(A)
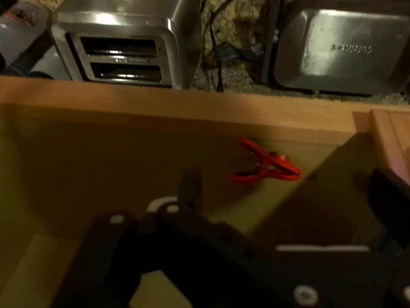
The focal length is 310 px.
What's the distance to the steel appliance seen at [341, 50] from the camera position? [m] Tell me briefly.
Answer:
Roughly 0.583 metres from the viewpoint.
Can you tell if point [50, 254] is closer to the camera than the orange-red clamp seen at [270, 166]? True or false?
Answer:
false
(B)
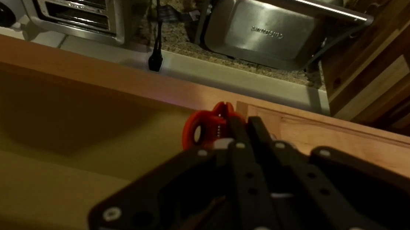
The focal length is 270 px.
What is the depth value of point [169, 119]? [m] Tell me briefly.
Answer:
0.336 metres from the camera.
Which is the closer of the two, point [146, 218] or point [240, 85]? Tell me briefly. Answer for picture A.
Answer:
Closer: point [146, 218]
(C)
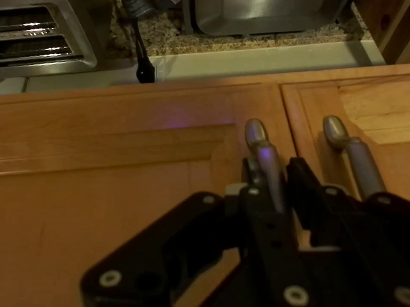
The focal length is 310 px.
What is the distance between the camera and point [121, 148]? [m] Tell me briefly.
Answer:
0.218 metres or so.
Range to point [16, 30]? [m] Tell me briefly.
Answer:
Close to 0.545 metres.
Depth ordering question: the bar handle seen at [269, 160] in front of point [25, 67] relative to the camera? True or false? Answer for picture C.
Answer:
true
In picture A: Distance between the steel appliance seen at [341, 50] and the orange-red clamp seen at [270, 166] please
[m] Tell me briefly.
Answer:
Straight line: 0.403 metres.
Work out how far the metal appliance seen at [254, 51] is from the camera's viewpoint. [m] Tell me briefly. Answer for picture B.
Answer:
About 0.689 metres.
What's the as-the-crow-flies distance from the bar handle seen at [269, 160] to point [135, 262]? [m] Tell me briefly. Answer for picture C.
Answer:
That's roughly 0.108 metres.
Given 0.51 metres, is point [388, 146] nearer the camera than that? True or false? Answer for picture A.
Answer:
true
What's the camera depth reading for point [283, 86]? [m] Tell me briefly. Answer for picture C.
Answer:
Approximately 0.236 metres.
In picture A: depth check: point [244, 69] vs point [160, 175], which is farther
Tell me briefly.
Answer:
Point [244, 69] is the more distant one.
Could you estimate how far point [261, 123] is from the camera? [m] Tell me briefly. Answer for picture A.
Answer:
It's 0.280 metres away.
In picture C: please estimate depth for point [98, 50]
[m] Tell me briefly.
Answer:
Roughly 0.603 metres.
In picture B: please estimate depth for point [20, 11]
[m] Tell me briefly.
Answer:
I'd estimate 0.657 metres.
